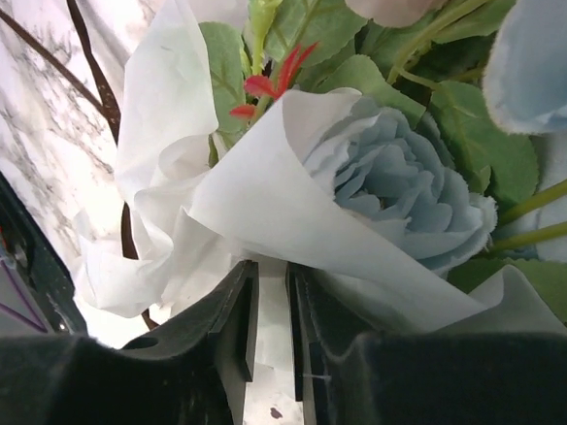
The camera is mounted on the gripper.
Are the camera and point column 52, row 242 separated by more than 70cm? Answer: no
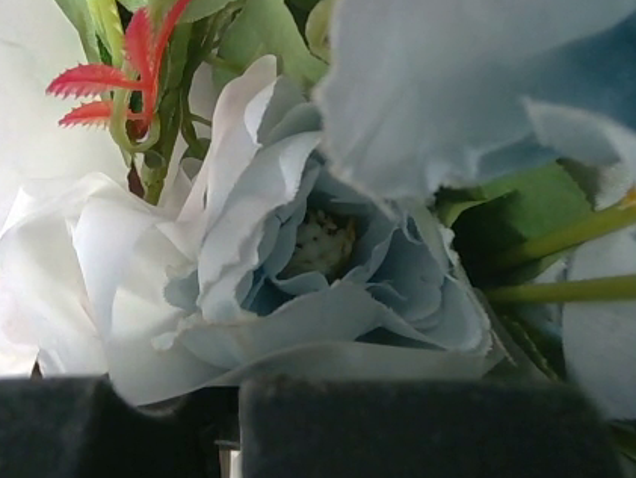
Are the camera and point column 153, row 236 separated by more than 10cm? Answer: no
